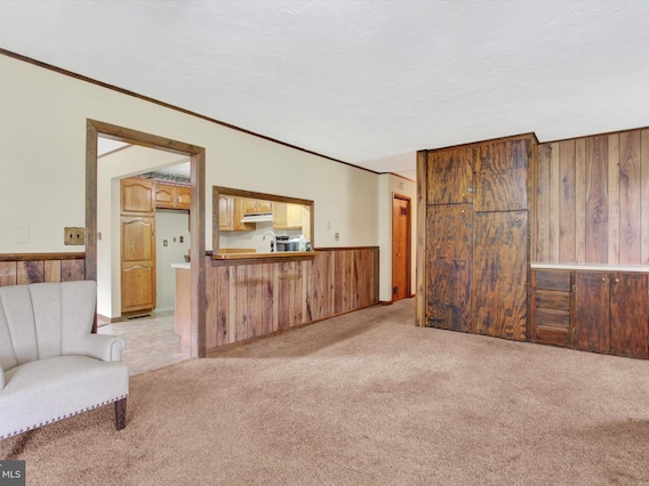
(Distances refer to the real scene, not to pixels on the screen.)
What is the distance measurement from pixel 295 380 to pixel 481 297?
2717 millimetres

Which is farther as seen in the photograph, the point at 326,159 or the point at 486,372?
the point at 326,159

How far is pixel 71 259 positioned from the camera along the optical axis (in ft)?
8.33

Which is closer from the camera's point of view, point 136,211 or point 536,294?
point 536,294

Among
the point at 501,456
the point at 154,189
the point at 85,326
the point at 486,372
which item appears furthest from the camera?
the point at 154,189

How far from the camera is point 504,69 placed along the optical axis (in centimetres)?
260

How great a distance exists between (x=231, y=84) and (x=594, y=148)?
4265 mm

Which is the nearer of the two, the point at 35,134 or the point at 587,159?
the point at 35,134

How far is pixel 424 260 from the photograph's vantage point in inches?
191

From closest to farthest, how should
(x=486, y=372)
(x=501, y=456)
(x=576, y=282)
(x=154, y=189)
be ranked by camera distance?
(x=501, y=456)
(x=486, y=372)
(x=576, y=282)
(x=154, y=189)

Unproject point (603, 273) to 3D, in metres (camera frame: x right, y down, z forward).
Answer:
(2.92, 0.32, 3.76)

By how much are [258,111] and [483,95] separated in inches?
79.8

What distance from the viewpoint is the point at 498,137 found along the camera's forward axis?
4285 mm

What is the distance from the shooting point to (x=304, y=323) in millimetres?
4739

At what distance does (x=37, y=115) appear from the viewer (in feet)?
7.85

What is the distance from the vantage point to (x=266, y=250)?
593cm

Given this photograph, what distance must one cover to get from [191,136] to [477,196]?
3433 millimetres

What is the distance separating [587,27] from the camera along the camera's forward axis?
2106 mm

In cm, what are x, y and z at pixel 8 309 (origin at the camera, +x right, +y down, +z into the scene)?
(-192, 41, 204)

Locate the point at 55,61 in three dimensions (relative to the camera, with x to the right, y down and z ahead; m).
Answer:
(-1.90, -1.29, 2.39)

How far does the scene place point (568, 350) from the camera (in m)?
3.85

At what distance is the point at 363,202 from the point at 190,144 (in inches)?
134

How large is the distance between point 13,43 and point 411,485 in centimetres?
347
